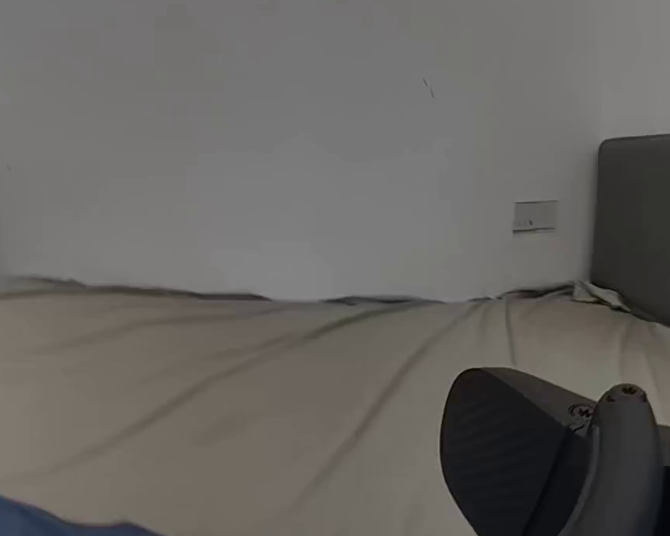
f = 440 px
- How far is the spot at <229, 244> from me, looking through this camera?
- 132.5 centimetres
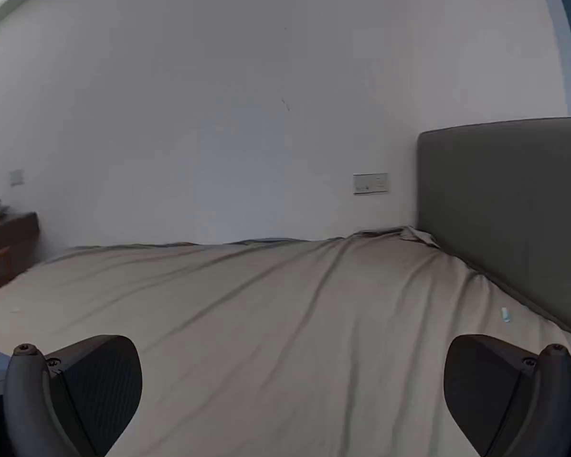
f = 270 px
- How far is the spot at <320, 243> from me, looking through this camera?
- 124.8 centimetres
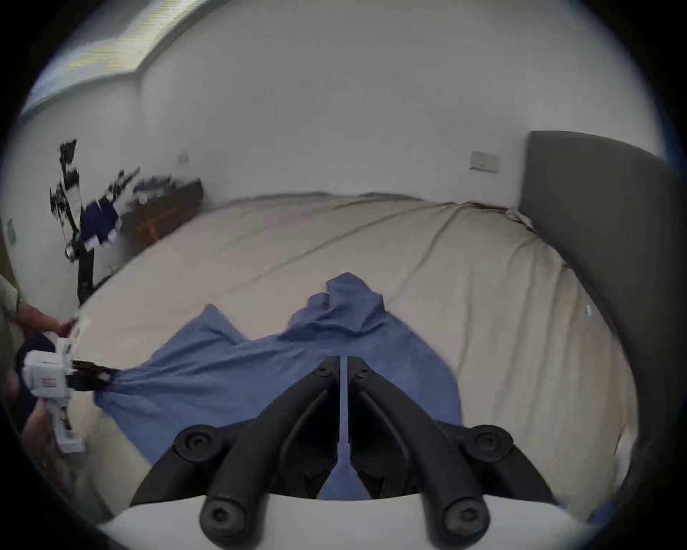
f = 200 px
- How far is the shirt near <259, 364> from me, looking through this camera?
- 28.8 centimetres
